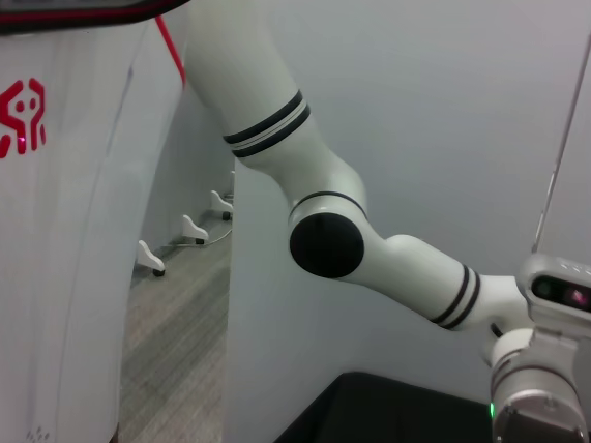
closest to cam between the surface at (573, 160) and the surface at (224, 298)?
The surface at (573, 160)

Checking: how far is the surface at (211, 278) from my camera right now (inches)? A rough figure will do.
~87 inches

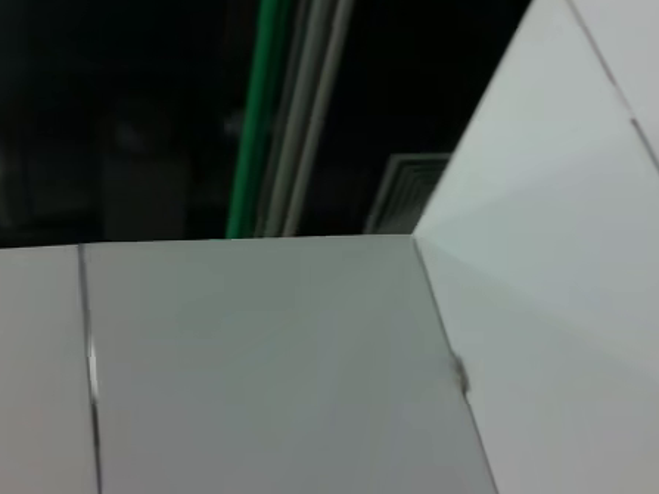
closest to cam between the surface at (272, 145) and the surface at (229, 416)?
The surface at (229, 416)

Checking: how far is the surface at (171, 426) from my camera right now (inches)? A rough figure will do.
~35 inches

